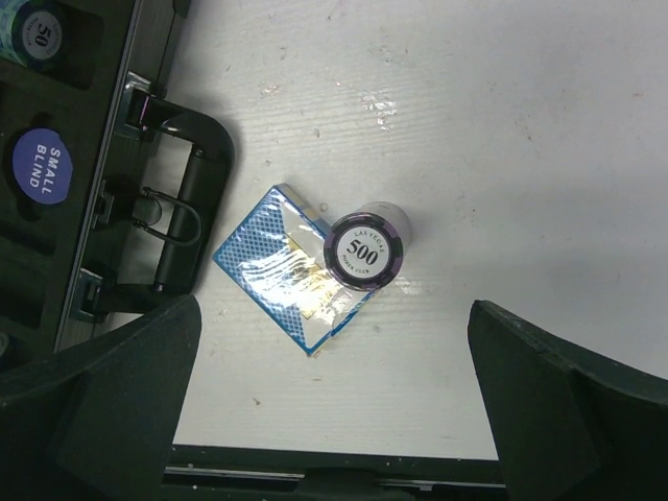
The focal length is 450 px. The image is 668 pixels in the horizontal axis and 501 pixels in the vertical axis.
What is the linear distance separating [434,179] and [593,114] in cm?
9.5

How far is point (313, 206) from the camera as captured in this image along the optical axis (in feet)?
0.967

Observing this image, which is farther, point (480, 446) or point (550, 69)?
point (480, 446)

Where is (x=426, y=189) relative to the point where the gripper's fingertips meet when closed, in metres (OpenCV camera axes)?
(0.057, -0.056, 0.129)

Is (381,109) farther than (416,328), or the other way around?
(416,328)

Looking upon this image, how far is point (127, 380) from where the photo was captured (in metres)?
0.099

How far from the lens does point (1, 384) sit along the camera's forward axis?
0.077m

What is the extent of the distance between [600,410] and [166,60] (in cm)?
29.1

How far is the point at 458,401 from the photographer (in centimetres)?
29.9

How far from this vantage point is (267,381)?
325 mm

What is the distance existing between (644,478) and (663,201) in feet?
0.804

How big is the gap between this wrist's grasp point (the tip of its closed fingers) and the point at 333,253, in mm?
81

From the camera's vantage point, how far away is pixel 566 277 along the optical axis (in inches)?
10.65

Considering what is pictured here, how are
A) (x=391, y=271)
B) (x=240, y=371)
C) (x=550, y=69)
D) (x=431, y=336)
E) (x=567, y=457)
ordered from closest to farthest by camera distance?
(x=567, y=457) → (x=391, y=271) → (x=550, y=69) → (x=431, y=336) → (x=240, y=371)

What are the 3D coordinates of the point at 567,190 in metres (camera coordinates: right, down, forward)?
(0.137, -0.035, 0.262)

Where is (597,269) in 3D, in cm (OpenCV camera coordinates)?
(15.8, 1.2, 26.6)

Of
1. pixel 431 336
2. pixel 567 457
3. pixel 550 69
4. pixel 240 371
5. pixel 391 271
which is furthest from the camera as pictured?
pixel 240 371

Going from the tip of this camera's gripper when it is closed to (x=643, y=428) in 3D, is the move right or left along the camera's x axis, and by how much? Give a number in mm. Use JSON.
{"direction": "right", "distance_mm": 44}

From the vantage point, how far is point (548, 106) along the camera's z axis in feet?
0.840

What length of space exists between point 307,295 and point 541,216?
149 millimetres

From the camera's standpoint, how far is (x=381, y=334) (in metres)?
0.301

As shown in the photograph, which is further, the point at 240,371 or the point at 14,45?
the point at 240,371

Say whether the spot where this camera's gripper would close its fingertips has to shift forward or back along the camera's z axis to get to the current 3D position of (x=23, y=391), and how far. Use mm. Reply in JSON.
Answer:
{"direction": "back", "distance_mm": 79}

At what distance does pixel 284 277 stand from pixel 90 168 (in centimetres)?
12.9

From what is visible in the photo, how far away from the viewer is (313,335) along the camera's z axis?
289 mm

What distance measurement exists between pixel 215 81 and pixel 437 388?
24.8 cm

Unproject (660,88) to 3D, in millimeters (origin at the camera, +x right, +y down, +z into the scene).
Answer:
(180, -89, 243)
